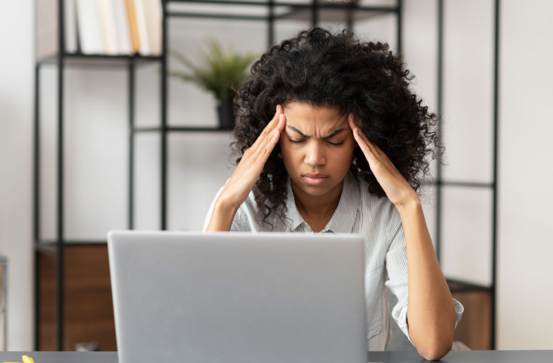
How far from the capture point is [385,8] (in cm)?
286

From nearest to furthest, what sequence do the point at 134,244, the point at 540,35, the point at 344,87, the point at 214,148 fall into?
the point at 134,244, the point at 344,87, the point at 540,35, the point at 214,148

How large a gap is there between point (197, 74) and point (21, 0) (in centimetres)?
81

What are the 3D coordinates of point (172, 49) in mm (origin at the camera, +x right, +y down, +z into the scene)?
(-480, -604, 2953)

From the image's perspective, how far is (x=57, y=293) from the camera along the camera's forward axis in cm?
256

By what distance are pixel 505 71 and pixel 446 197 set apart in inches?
25.8

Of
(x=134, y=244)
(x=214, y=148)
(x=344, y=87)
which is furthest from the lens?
(x=214, y=148)

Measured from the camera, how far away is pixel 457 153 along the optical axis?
2.95 metres

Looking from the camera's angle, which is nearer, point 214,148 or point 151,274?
point 151,274

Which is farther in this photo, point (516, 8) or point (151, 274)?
point (516, 8)

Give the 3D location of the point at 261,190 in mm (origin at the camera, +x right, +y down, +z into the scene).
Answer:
(-36, 22, 1525)

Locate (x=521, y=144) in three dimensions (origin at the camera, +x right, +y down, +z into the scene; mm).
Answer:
(999, -151, 2625)

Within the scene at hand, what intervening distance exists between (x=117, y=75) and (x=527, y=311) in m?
2.03

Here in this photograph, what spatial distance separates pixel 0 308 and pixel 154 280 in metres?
1.44

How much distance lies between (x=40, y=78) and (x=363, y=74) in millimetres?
1827

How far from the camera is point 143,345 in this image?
0.96 m

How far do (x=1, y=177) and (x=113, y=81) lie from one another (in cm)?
64

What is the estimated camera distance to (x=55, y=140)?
281cm

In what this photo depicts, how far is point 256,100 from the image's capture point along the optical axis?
4.97 ft

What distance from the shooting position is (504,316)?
2754 mm

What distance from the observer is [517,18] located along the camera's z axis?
2.65 m

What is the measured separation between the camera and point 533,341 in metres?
2.58

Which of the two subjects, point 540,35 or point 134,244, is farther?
point 540,35
